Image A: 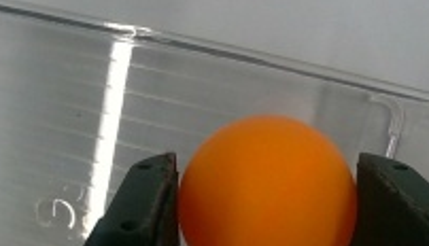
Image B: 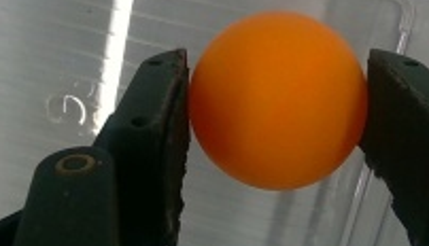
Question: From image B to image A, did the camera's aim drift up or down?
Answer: up

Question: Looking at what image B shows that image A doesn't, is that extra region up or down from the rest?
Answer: down

